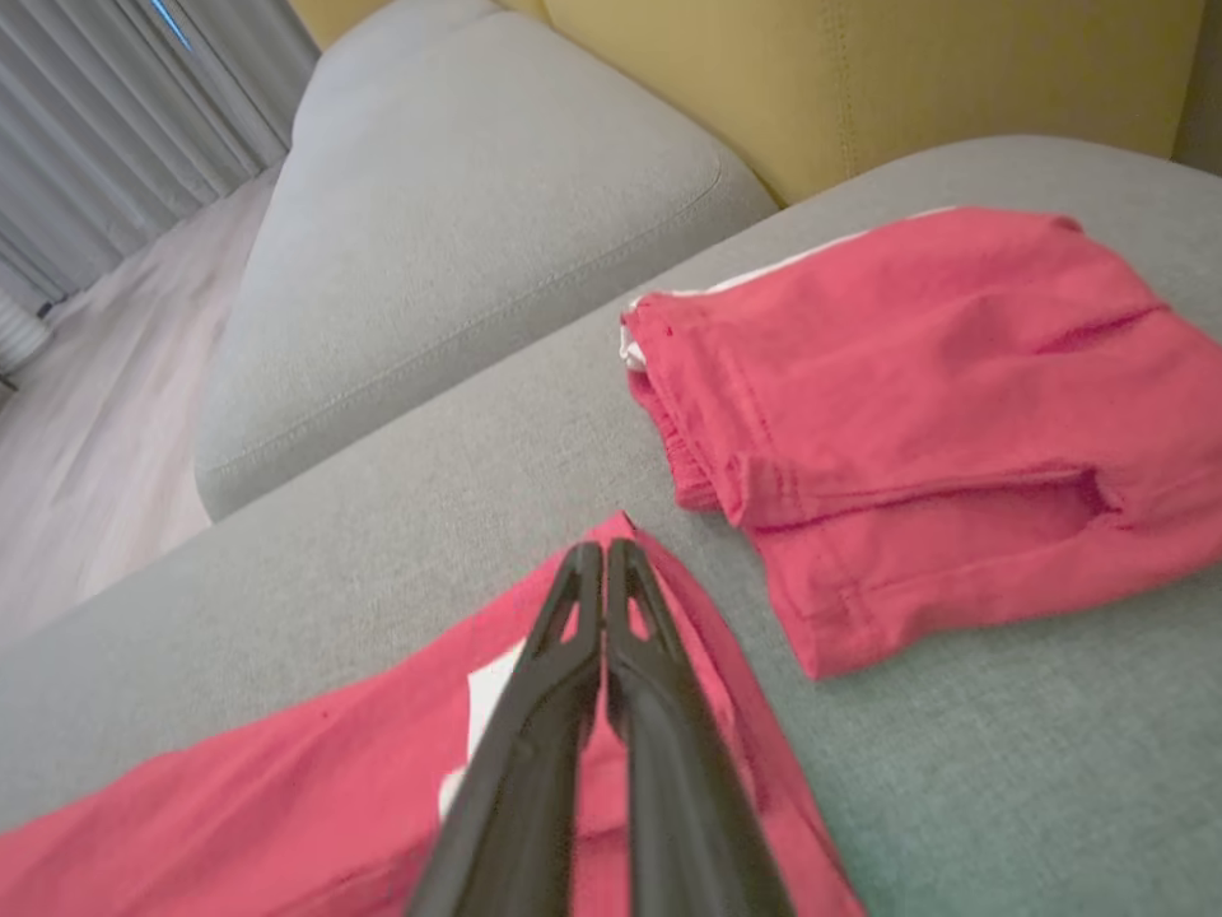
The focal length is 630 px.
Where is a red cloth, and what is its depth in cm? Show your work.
Location: (987, 450)
Edges: (681, 505), (1220, 349)
Size in pixels = √((1220 - 681)² + (505 - 349)²) = 561 px
True size ≈ 15.3 cm
Depth = focal length × true size / size in pixels = 630 × 15.3 / 561 = 17.2 cm
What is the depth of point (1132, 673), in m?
0.148
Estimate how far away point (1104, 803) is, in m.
0.136
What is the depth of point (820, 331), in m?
0.207
